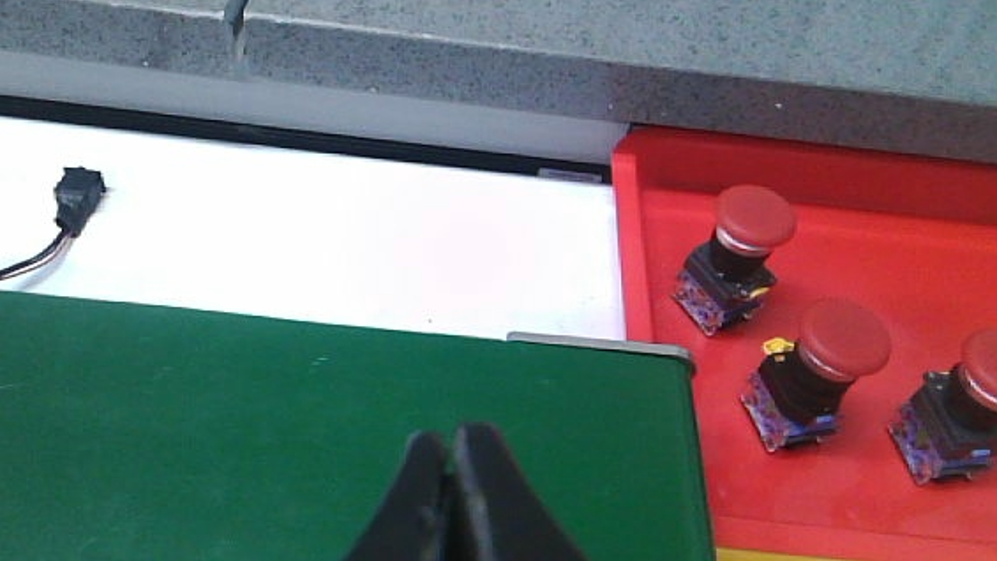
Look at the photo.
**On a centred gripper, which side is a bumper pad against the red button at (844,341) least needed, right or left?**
left

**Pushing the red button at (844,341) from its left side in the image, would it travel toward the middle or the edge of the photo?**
the edge

